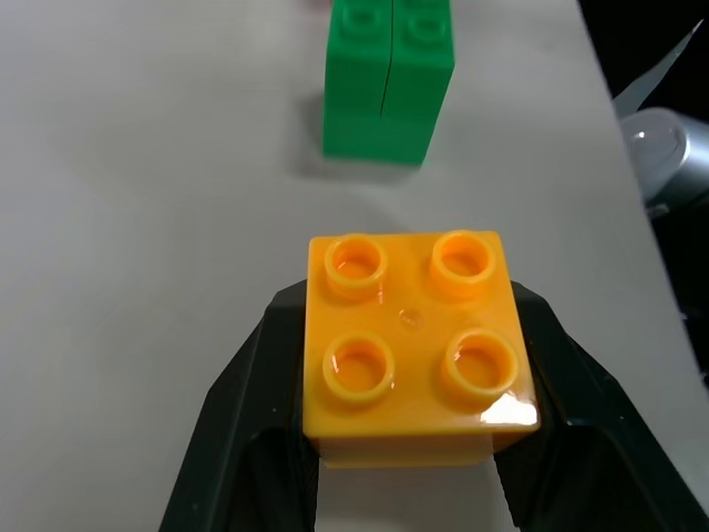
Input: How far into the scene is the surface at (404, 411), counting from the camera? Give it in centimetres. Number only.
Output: 6.2
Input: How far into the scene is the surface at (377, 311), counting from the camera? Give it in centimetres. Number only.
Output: 6.9
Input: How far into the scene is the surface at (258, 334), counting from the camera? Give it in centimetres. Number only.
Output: 7.5
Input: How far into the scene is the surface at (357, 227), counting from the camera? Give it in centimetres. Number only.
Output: 11.7
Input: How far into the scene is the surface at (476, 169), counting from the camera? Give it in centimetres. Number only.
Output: 13.0
